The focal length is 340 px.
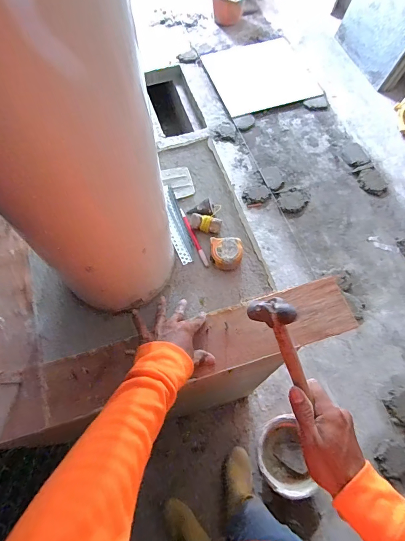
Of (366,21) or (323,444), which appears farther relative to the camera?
(366,21)

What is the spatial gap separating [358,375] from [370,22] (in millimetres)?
2011

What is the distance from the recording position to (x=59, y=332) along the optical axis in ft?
2.131

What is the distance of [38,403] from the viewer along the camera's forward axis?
565mm

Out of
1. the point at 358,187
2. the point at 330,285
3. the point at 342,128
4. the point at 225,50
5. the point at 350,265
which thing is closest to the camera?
the point at 330,285

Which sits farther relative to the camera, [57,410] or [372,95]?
[372,95]

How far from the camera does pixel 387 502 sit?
0.367 m

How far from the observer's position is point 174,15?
237.8cm

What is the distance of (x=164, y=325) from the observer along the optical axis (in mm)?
546

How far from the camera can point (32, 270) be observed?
67.8 centimetres

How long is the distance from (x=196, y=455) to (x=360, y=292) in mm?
974

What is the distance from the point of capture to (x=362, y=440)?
1359 millimetres

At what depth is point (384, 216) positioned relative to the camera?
1696 millimetres

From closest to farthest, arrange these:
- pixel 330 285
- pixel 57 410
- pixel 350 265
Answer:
pixel 57 410 → pixel 330 285 → pixel 350 265

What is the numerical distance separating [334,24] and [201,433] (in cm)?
254.6

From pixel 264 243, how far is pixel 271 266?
0.142m

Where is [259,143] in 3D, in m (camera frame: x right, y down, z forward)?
(0.322, -0.707, 1.893)

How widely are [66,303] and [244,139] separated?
1.527m

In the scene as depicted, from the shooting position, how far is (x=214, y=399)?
1315 millimetres

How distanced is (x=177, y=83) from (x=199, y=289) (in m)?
1.933

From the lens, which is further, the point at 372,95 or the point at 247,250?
the point at 372,95

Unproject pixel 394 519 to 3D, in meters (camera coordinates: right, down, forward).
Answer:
(0.200, 0.258, 0.352)

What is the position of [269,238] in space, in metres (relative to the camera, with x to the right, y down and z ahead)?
(0.331, -0.158, 1.665)
